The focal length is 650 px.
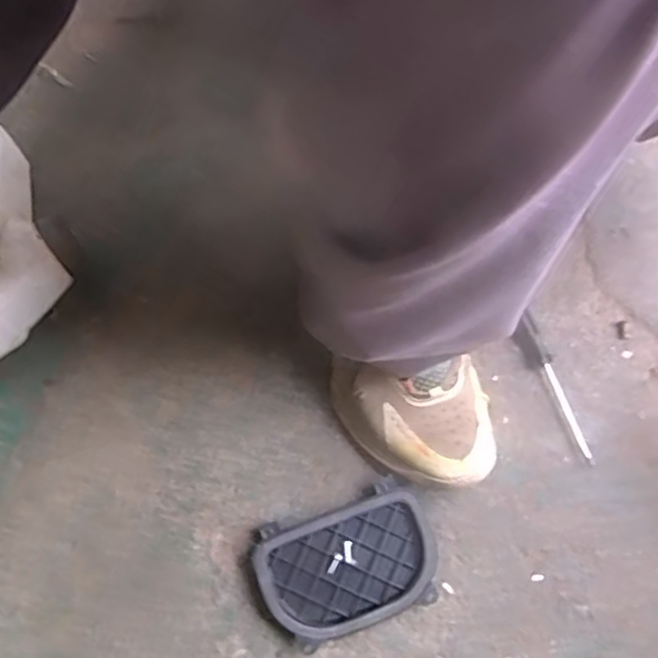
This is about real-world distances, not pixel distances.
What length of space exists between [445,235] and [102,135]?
527mm

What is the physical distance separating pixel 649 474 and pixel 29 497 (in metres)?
0.540

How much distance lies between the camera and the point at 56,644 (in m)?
0.525

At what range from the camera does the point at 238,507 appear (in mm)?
557

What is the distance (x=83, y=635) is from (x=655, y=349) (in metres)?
0.557

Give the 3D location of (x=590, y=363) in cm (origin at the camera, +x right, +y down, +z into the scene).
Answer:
(24.1, 3.2, 60.2)

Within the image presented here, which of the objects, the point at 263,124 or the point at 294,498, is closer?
the point at 294,498

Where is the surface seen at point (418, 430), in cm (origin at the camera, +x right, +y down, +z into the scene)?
(7.3, 8.2, 52.7)

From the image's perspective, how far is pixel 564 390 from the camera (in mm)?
589

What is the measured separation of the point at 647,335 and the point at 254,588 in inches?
16.50

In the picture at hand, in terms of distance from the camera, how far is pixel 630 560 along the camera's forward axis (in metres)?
0.559

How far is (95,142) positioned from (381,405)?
1.251 ft

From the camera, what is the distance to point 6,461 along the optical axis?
1.819 feet

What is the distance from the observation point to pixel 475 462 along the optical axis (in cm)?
52.4

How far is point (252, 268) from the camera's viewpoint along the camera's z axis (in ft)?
2.017

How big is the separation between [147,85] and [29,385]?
31.4 cm

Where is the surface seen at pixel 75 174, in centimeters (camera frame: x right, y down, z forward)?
(-24.6, -15.0, 63.3)

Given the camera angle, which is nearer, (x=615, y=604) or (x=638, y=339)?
(x=615, y=604)

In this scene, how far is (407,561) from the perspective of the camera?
539 millimetres

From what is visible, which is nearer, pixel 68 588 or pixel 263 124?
pixel 68 588

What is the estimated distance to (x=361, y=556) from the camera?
21.30 inches
